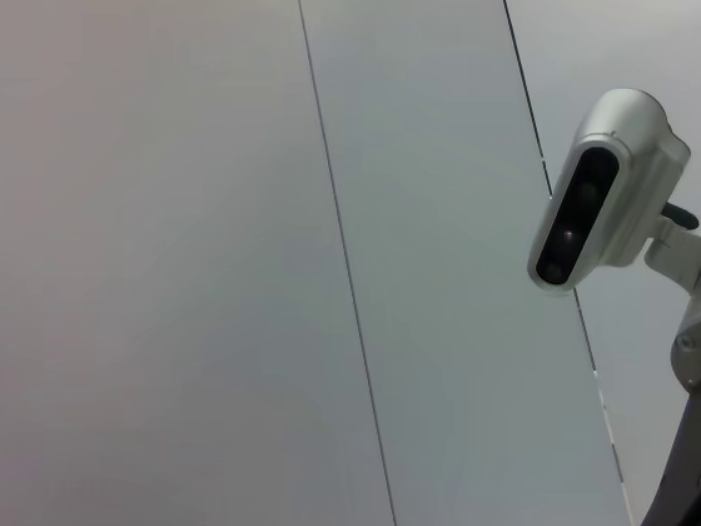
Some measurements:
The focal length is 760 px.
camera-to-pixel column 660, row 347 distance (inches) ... 33.9
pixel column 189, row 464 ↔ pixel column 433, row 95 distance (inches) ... 18.7
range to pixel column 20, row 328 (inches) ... 16.2
